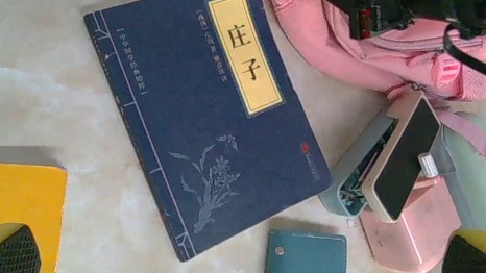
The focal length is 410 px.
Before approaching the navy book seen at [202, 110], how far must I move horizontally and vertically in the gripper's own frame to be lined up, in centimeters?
Left 2.7 cm; down 6.9 cm.

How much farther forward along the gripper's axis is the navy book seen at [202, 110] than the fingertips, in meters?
Roughly 0.198 m.

